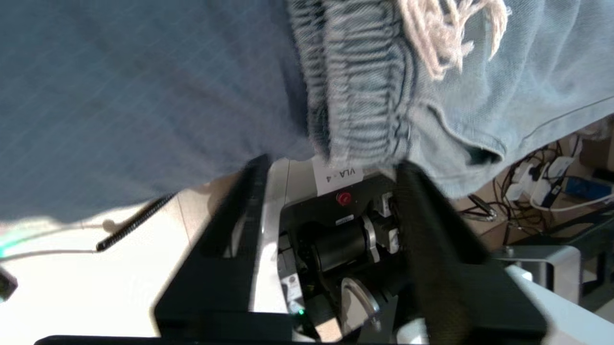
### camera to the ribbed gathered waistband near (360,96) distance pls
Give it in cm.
16 cm

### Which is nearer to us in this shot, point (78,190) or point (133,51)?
Point (133,51)

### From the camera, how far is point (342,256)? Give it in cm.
69 cm

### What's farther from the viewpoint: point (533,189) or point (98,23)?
Point (533,189)

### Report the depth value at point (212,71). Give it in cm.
16 cm

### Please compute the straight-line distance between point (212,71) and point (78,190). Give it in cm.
10 cm

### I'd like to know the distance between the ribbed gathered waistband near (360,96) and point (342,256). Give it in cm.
58 cm

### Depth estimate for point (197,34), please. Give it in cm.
15 cm

